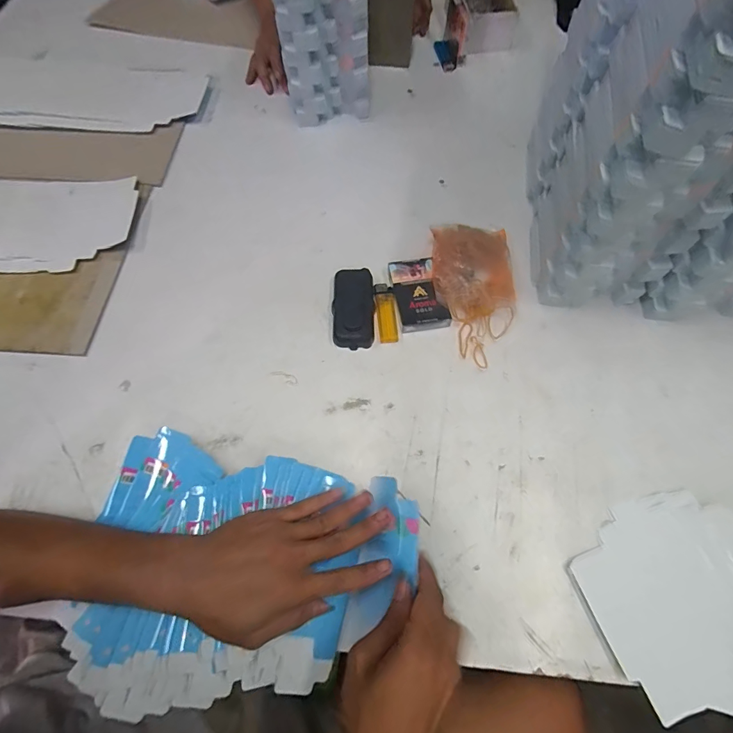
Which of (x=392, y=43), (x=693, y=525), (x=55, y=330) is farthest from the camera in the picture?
(x=392, y=43)

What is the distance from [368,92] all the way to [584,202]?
16.25 inches

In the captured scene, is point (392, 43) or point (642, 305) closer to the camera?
point (642, 305)

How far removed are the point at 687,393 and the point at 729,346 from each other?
8.8 cm

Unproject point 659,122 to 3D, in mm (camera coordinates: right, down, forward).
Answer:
(212, -176, 284)

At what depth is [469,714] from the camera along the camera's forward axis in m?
0.402

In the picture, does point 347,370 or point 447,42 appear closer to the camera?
point 347,370

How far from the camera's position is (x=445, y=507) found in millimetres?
402

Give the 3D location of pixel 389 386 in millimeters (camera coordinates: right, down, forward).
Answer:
(27, 24, 459)

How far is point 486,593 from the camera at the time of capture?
0.369 m

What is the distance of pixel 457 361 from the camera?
474 millimetres

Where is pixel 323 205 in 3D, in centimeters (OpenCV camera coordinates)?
(-6.2, -23.4, 57.2)

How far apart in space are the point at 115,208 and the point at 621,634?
2.581 feet

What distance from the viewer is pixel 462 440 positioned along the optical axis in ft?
1.421

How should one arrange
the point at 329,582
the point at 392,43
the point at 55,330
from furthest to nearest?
the point at 392,43
the point at 55,330
the point at 329,582

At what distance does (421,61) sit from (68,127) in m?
0.598

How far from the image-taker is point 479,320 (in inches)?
19.19

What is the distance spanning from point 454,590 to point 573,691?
0.659 feet

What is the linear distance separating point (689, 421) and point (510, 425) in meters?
0.192

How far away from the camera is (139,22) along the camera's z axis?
740 mm

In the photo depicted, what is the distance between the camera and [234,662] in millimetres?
329

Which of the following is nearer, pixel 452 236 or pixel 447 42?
pixel 452 236

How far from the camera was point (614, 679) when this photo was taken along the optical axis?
0.338 metres
